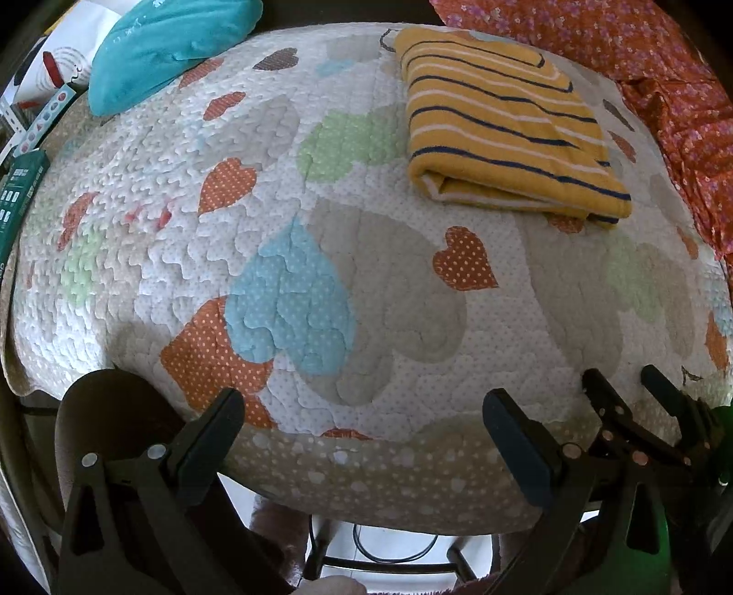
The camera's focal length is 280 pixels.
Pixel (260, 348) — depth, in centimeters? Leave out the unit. 16.4
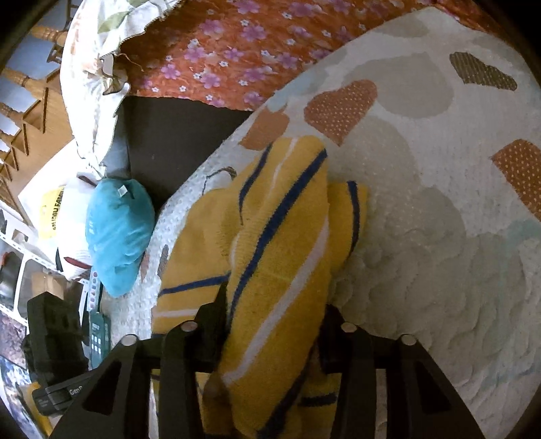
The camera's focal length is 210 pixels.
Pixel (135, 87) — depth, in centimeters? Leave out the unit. 25.8
